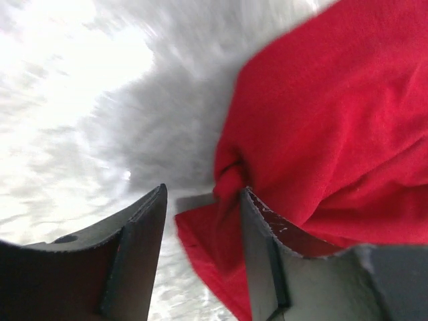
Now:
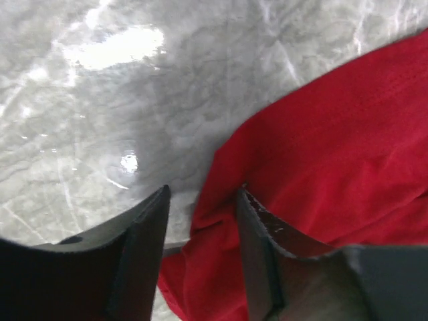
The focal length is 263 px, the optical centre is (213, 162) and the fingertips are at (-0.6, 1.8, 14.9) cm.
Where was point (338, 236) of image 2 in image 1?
[365, 171]
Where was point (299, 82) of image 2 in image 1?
[313, 6]
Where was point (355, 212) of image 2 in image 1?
[380, 144]
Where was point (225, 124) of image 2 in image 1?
[241, 53]
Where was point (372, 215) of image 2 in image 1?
[398, 145]
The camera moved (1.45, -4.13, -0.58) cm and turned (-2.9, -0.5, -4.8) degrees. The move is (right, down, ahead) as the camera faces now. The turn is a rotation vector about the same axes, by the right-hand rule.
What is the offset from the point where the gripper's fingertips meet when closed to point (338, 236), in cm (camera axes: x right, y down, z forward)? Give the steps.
Match in image 1: (365, 171)
Lens distortion: small
With the camera's turn undone = (365, 171) rotated by (2.9, 0.5, 4.8) degrees = (367, 171)
Disparity in y = 171 - 236 = -65 px
Pixels from centre = 171 - 162 = 9 px
Depth = (focal length · move down - pixels from centre · move ahead) / disparity = (263 · (-4.13) - 9 · (-0.58)) / (-65) = (-1086.19 - (-5.22)) / (-65) = -1080.97 / (-65) = 16.6 cm
Right of the camera = (x - centre x) · depth / focal length = (338 - 213) · 16.6 / 263 = 7.9 cm
Down from the camera = (y - centre y) · depth / focal length = (236 - 162) · 16.6 / 263 = 4.7 cm
Offset = (right, down, depth) - fingertips = (7.9, 4.7, 16.6) - (-0.6, 1.8, 14.9) = (8.5, 2.9, 1.7) cm
Would closing now pinch that exact spot? no
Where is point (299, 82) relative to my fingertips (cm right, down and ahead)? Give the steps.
Match in image 1: (313, 6)
Lens distortion: small
With the camera's turn undone = (313, 6) rotated by (2.9, 0.5, 4.8) degrees = (333, -4)
Disparity in y = -4 - 82 = -86 px
Pixels from centre = -4 - 162 = -166 px
Depth = (focal length · move down - pixels from centre · move ahead) / disparity = (263 · (-4.13) - (-166) · (-0.58)) / (-86) = (-1086.19 - 96.28) / (-86) = -1182.47 / (-86) = 13.7 cm
Right of the camera = (x - centre x) · depth / focal length = (299 - 213) · 13.7 / 263 = 4.5 cm
Down from the camera = (y - centre y) · depth / focal length = (82 - 162) · 13.7 / 263 = -4.2 cm
Offset = (right, down, depth) - fingertips = (4.5, -4.2, 13.7) - (-0.6, 1.8, 14.9) = (5.1, -6.0, -1.2) cm
Would closing now pinch that exact spot? no
